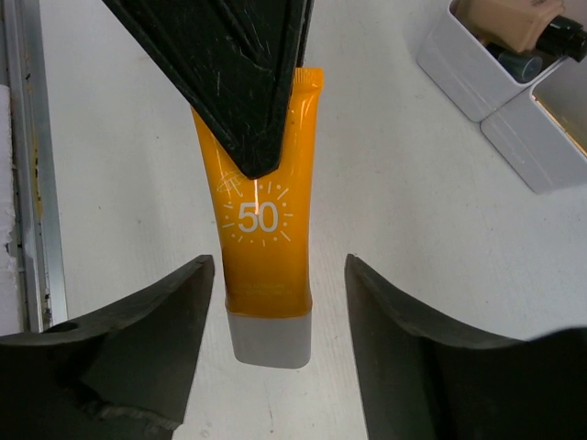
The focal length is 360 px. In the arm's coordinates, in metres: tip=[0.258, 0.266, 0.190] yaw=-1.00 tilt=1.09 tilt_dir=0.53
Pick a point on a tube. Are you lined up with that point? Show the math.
Tube: pixel (265, 238)
Spot straight below the gripper: (278, 265)
Offset right in the image ≈ -0.005 m
Offset up in the image ≈ 0.007 m
Image right, in the arm's axes = (cos(yaw), sin(yaw)) = (cos(-1.00), sin(-1.00)) = (0.540, -0.841)
Image up, in the arm's axes = (-sin(yaw), cos(yaw)) = (0.841, 0.540)
Move = offset right * image right + offset up * image up = -0.005 * (0.540, -0.841) + 0.007 * (0.841, 0.540) = (0.003, 0.008) m
Goal = tip + move = (0.258, 0.266) + (0.003, 0.008) = (0.261, 0.274) m
Length of the move = sqrt(0.003^2 + 0.008^2) = 0.009 m
Lined up (within 0.02 m)? 0.009 < 0.02, so yes
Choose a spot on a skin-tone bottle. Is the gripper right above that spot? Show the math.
Skin-tone bottle: pixel (514, 23)
Spot straight below the gripper: (278, 265)
Offset right in the image ≈ 0.176 m
Offset up in the image ≈ 0.189 m
Image right, in the arm's axes = (cos(yaw), sin(yaw)) = (cos(-1.00), sin(-1.00)) = (0.540, -0.841)
Image up, in the arm's axes = (-sin(yaw), cos(yaw)) = (0.841, 0.540)
Move = offset right * image right + offset up * image up = 0.176 * (0.540, -0.841) + 0.189 * (0.841, 0.540) = (0.254, -0.046) m
Goal = tip + move = (0.258, 0.266) + (0.254, -0.046) = (0.512, 0.220) m
Length of the move = sqrt(0.254^2 + (-0.046)^2) = 0.258 m
Lined up (within 0.02 m)? 0.258 >= 0.02, so no
